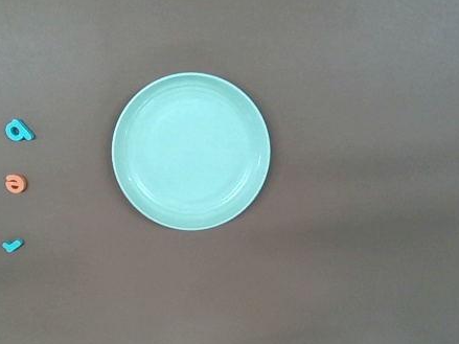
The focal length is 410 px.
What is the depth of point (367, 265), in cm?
57.3
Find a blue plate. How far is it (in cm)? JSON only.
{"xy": [191, 138], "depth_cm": 52.3}
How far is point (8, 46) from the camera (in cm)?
49.8
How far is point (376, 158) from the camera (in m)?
0.527
